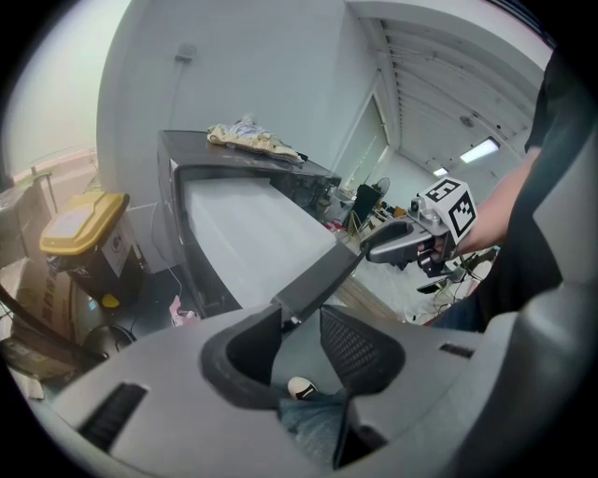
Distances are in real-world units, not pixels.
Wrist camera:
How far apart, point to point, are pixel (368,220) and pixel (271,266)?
approx 3.241 metres

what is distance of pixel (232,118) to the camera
Depth: 0.643 metres.

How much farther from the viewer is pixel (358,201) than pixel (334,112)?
1.440 metres.

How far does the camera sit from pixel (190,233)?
Approximately 0.212 metres.

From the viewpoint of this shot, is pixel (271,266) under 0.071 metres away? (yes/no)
no

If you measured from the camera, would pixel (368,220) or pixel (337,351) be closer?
It's pixel (337,351).

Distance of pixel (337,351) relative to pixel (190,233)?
Looks like 0.272 metres.

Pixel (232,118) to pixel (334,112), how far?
Approximately 1.158 metres.

